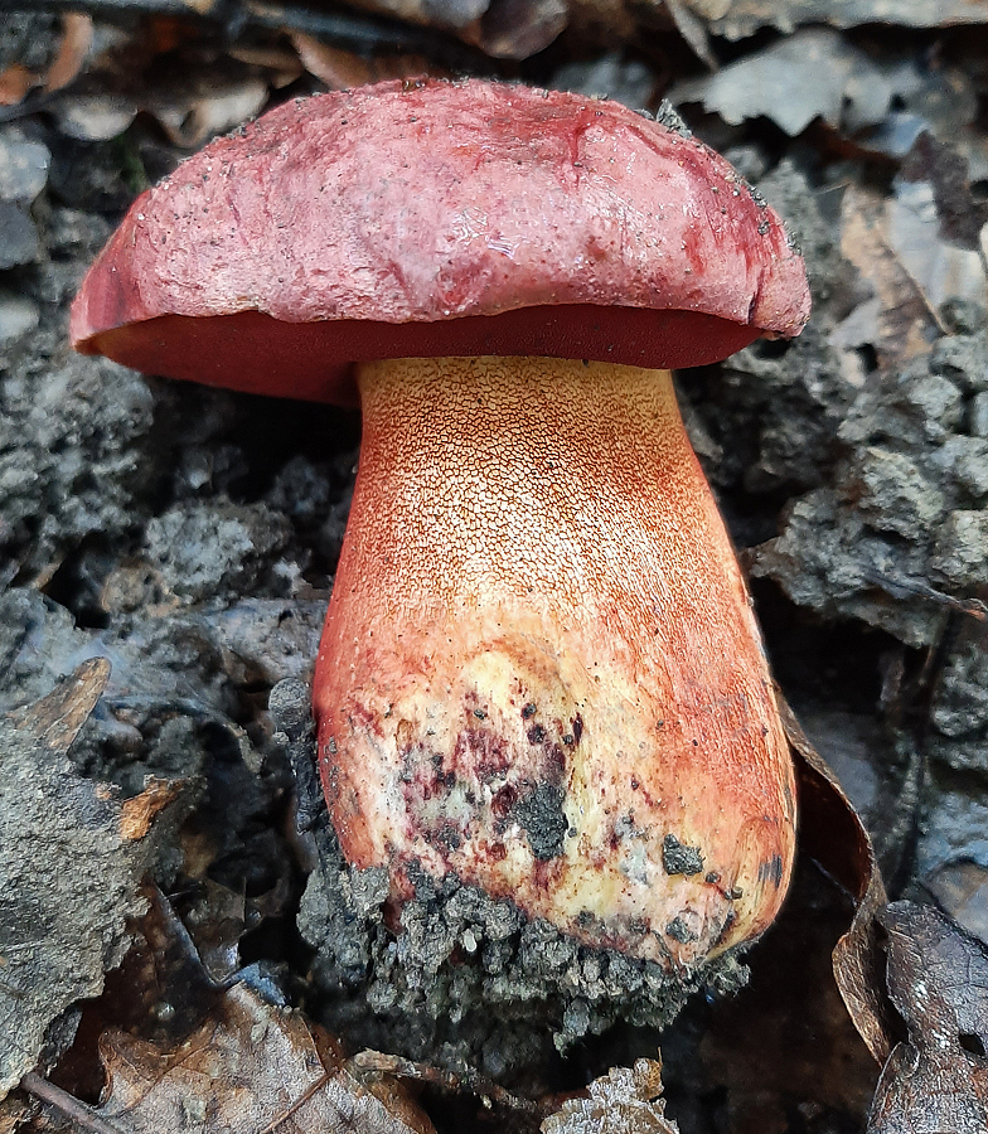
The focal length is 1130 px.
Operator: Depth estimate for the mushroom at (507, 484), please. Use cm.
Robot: 14.7 cm.
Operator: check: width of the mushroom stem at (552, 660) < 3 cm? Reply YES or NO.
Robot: NO.
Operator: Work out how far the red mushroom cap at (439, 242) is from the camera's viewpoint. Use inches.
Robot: 4.8 in.
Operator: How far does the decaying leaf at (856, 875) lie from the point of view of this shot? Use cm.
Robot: 15.9 cm.
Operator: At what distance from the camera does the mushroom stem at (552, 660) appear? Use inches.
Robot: 5.5 in.
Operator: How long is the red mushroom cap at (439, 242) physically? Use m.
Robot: 0.079 m.
